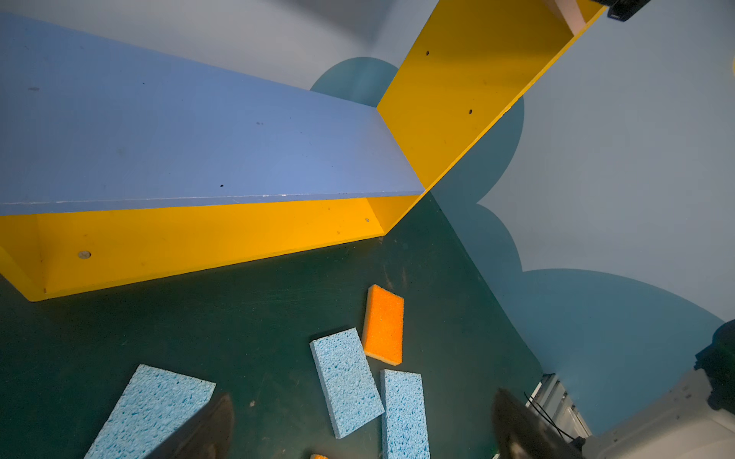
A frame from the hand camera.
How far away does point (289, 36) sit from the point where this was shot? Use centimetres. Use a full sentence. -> From the viewpoint of this photo, point (289, 36) is 41.9 centimetres away.
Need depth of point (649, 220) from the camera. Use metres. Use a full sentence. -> The depth of point (649, 220) is 0.498 metres.
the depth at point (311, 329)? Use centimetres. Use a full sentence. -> Point (311, 329) appears at a camera distance of 38.5 centimetres.
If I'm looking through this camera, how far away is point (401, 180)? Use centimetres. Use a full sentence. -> The depth of point (401, 180) is 43.4 centimetres.
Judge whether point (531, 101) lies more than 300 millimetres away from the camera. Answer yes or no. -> Yes.
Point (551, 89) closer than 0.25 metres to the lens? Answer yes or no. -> No.
